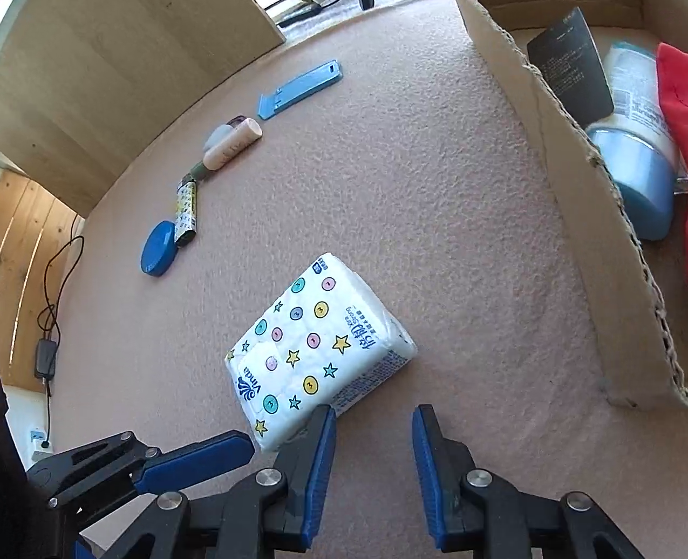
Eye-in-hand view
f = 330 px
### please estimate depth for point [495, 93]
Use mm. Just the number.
160

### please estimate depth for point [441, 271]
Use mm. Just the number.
139

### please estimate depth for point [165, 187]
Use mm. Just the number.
323

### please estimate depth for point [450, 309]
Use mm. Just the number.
131

